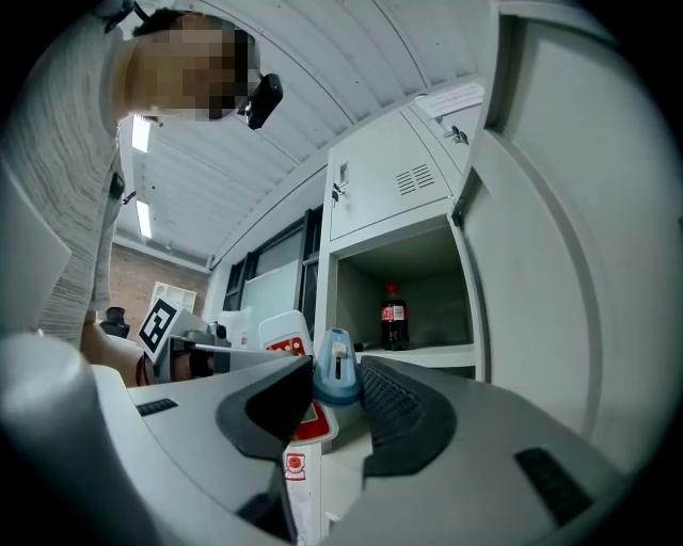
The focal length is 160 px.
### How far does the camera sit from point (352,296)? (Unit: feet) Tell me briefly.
Maybe 1.5 feet.

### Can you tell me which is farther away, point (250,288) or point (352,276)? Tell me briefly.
Probably point (250,288).

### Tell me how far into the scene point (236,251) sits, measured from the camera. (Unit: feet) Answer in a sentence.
It's 9.3 feet away.

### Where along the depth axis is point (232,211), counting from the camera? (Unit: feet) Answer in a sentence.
I'd say 7.0 feet.

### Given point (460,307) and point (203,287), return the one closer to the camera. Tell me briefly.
Closer: point (460,307)

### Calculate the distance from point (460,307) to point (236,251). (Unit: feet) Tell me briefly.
About 11.3 feet, straight-line.

